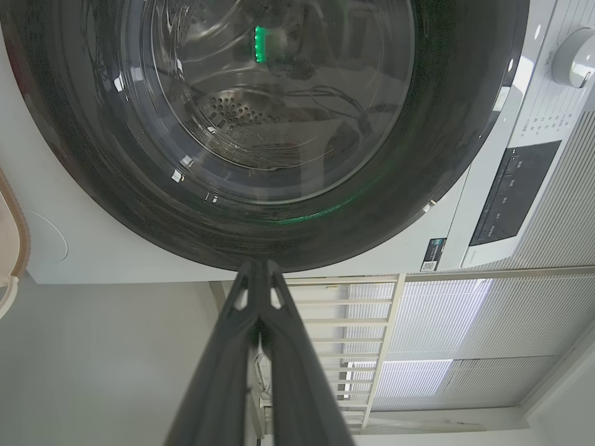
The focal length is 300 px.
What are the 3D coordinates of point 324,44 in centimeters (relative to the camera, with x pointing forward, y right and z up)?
(33.6, 3.0, 19.4)

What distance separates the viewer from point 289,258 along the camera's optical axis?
0.414 metres

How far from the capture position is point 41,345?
0.514 meters

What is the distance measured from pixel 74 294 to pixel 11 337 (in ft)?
0.544

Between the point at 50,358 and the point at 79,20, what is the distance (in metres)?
0.611

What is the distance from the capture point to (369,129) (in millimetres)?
363

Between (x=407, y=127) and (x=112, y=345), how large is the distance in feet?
2.782

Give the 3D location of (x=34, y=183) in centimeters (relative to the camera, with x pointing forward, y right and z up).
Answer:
(37.1, -35.4, 5.5)

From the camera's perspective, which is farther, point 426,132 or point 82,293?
point 82,293

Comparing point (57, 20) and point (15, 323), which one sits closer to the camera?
point (57, 20)

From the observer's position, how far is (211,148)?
1.283ft

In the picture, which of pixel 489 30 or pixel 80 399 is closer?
pixel 489 30

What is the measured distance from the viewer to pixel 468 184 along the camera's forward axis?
434mm

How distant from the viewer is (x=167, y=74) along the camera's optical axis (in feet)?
1.136

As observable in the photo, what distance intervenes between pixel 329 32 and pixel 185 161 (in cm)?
22.5

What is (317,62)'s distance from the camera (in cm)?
34.5

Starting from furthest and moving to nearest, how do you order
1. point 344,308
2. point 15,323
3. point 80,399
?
point 344,308, point 80,399, point 15,323

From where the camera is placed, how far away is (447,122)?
32.7cm

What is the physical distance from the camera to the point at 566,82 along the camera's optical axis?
0.372m

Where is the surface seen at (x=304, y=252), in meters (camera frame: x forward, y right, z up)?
(0.410, 0.011, -0.041)

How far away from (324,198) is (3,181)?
0.398 metres

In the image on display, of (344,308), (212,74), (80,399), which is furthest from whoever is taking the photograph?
(344,308)

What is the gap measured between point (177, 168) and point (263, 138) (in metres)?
0.117
